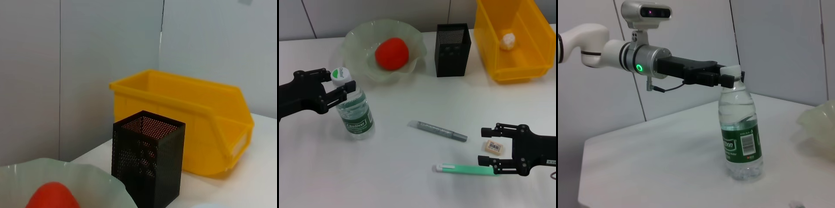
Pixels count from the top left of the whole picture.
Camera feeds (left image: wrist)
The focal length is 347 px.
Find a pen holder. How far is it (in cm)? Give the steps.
Position in the image: (146, 165)
Edges: (111, 159), (182, 165)
Apparent span = √((182 - 111)² + (165 - 159)²) = 71 px
True span ≈ 9.6 cm
Depth = focal length × true span / apparent span = 347 × 9.6 / 71 = 46.9 cm
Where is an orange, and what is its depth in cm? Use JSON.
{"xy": [53, 200], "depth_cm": 36.4}
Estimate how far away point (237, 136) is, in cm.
59.1
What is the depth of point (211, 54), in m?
0.868
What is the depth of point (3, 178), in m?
0.426
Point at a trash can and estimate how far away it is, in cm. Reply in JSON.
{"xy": [190, 115], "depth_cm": 51.7}
